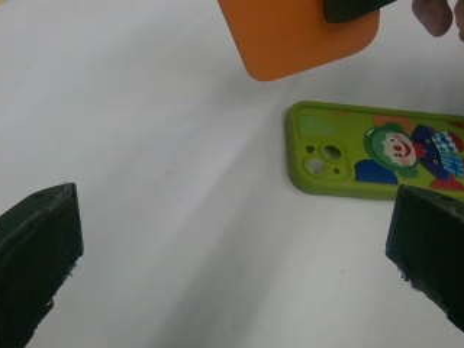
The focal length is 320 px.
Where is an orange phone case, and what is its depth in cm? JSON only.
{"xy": [297, 36], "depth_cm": 17.1}
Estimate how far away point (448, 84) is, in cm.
28.0
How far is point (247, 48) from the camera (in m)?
0.178
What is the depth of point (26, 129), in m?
0.228
